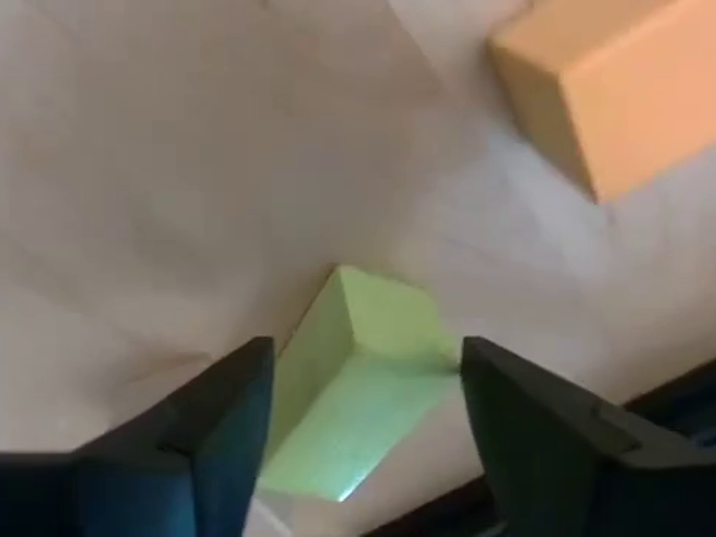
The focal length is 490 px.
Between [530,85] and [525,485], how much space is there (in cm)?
6.9

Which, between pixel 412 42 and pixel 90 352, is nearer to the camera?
pixel 412 42

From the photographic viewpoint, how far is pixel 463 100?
0.343ft

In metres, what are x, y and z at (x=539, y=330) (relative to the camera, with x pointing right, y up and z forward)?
(0.055, -0.019, 0.154)

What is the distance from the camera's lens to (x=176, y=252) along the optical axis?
11.5 cm

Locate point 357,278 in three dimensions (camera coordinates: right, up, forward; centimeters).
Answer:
(0.0, -0.2, 12.3)

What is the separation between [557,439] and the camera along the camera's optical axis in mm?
72

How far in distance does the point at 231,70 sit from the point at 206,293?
57 mm

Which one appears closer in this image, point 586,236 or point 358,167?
point 358,167

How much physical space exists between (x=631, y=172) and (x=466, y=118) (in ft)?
0.113

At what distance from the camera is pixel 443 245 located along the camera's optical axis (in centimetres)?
12.8

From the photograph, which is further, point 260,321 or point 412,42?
point 260,321

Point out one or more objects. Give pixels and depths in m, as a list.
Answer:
- orange block (631, 82): 0.079 m
- green block (355, 390): 0.109 m

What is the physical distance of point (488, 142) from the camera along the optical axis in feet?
0.366

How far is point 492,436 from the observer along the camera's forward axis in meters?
0.092

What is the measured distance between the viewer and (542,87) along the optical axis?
0.085 meters

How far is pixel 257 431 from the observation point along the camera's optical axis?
9.0 cm

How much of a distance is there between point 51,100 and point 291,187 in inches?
1.99
